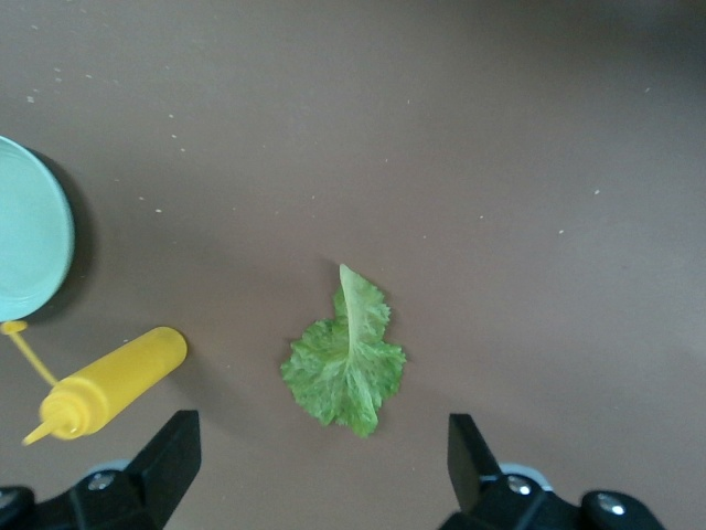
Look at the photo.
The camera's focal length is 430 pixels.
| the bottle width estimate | 47mm. |
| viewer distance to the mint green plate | 454mm. |
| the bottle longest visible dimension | 157mm. |
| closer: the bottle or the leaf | The bottle. |
